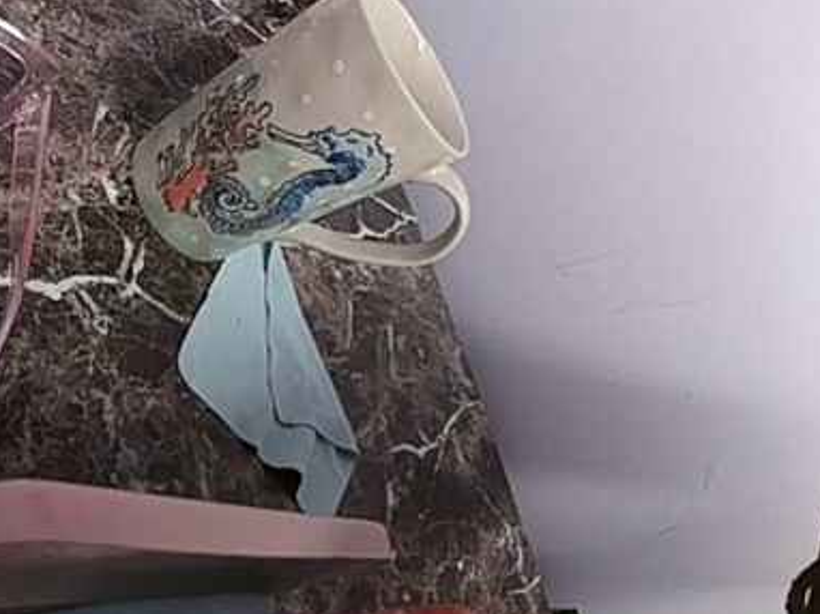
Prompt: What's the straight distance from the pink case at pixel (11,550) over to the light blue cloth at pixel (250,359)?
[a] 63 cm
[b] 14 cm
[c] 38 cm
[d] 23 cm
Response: [d]

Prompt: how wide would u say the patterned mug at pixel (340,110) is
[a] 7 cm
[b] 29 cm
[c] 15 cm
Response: [c]

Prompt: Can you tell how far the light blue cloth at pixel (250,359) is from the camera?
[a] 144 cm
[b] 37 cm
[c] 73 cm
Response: [b]

